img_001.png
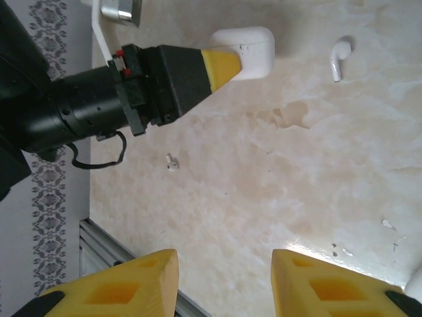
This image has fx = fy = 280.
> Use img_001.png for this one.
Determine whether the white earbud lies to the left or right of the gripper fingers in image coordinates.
right
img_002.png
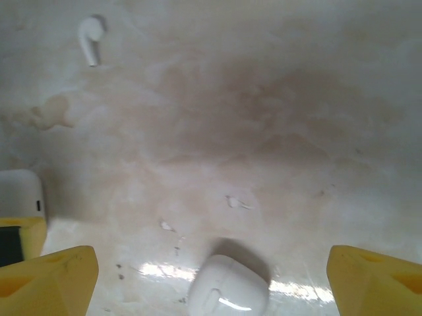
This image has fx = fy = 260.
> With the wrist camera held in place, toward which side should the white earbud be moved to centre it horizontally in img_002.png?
right
